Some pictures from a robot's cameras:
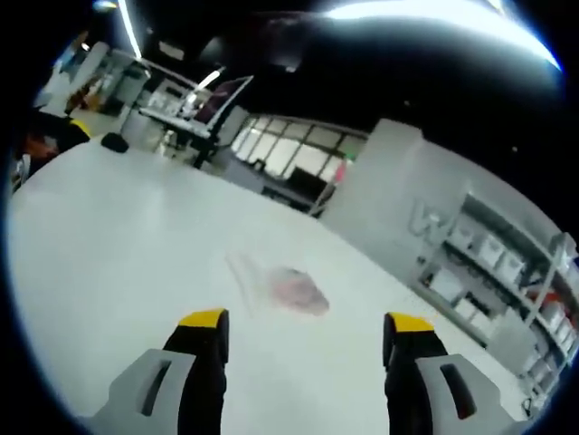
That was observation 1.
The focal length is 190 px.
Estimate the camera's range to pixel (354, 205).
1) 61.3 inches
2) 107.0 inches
2) 107.0 inches
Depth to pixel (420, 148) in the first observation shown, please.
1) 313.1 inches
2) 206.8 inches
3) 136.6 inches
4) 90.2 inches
4) 90.2 inches
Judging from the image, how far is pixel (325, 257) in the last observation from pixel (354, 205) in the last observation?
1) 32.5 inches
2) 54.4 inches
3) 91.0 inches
3) 91.0 inches
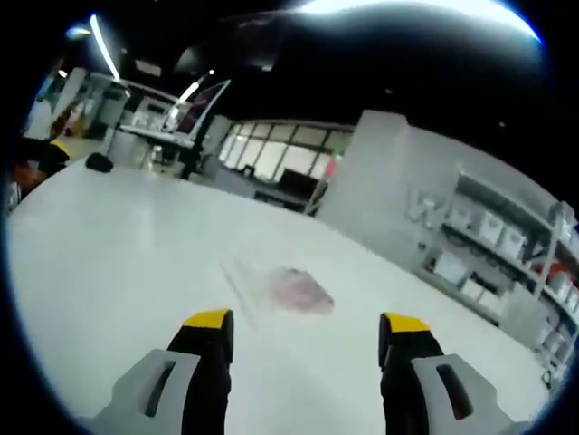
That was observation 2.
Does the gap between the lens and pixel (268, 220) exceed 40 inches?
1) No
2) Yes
1) No
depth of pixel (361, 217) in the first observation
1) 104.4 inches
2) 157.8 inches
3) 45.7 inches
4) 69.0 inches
1) 104.4 inches
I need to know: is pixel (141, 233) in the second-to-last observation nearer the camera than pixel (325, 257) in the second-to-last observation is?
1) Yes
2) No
1) Yes
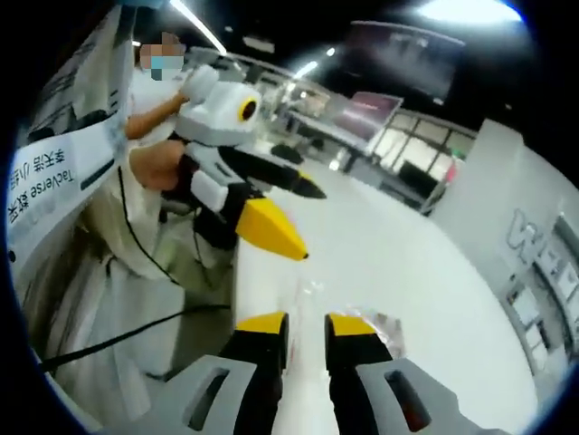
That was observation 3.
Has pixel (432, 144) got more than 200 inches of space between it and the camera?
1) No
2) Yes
1) No
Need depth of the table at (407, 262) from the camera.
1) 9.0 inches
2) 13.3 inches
2) 13.3 inches
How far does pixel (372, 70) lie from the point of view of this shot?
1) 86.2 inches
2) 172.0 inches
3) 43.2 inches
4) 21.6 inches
4) 21.6 inches
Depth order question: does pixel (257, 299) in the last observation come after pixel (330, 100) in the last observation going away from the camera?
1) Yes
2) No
2) No
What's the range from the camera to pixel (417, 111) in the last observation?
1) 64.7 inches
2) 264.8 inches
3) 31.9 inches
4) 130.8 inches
4) 130.8 inches
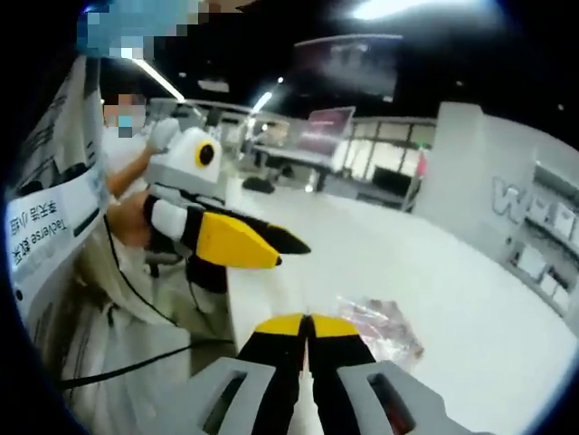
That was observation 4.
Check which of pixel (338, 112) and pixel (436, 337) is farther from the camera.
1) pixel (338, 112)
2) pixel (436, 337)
1) pixel (338, 112)
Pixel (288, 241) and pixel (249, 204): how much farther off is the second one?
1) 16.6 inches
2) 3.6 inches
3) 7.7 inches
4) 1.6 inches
3) 7.7 inches
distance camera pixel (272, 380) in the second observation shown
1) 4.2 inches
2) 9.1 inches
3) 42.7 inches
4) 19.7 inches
1) 4.2 inches
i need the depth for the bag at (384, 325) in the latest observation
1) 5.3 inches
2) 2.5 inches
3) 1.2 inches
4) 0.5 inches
1) 5.3 inches
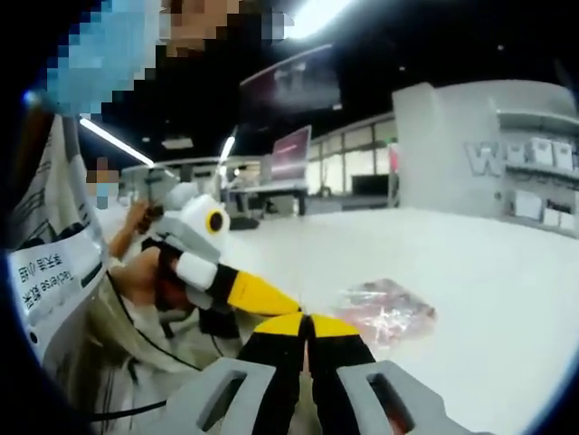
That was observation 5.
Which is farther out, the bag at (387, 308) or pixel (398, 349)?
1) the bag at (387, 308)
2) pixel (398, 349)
1) the bag at (387, 308)
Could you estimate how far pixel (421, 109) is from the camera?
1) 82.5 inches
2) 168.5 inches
1) 82.5 inches
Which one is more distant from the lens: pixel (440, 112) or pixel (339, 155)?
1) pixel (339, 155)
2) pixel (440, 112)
1) pixel (339, 155)
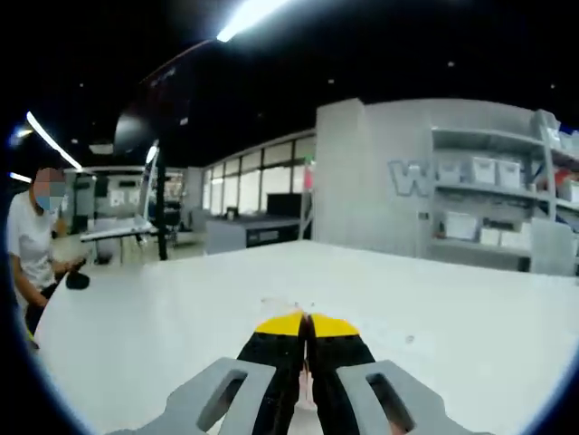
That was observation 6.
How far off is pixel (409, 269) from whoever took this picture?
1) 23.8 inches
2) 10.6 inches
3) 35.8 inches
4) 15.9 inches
1) 23.8 inches
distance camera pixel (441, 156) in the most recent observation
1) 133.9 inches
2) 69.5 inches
2) 69.5 inches
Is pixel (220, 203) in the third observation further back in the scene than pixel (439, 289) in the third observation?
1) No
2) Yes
1) No
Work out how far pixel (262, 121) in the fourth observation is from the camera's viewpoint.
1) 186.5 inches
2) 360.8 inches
1) 186.5 inches
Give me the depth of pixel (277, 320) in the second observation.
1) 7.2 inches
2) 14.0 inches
1) 7.2 inches
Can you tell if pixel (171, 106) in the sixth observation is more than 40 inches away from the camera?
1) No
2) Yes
1) No
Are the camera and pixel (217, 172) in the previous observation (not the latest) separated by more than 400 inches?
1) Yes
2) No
2) No
